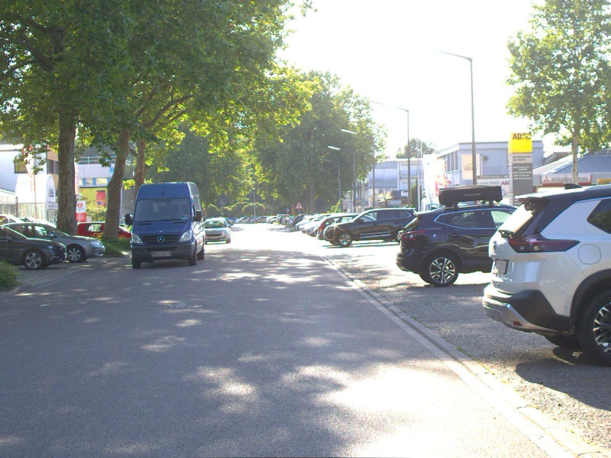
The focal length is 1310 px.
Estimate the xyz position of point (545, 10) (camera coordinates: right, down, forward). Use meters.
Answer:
(13.13, -11.90, 71.79)

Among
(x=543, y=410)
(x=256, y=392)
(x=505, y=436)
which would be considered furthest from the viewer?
(x=256, y=392)

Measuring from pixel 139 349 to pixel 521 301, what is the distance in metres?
4.04

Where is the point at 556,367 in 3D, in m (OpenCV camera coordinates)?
(2.31, 1.27, 12.10)

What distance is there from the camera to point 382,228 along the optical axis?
60.8 metres

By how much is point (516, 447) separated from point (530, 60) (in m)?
66.4

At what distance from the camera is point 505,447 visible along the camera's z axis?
8010 mm

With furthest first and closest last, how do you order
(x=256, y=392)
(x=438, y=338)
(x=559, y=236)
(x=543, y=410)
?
(x=438, y=338)
(x=559, y=236)
(x=256, y=392)
(x=543, y=410)

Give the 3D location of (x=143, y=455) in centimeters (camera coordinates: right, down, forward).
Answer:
(-94, 130, 756)

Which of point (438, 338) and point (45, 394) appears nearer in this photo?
point (45, 394)

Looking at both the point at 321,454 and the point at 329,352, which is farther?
the point at 329,352

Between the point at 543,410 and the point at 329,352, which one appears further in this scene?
the point at 329,352

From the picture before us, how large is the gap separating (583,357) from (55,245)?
2962 cm

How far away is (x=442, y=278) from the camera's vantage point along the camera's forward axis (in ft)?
85.1

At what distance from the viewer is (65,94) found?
58.4 m

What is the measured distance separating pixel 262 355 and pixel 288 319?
206 inches

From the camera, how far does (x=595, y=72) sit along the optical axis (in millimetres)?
70883

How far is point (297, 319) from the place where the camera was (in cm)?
1838

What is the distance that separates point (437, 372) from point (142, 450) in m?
4.61

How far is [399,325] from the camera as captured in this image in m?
17.1

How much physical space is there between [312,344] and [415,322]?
369cm

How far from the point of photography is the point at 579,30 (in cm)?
7109

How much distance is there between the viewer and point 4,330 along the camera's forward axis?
1689 cm
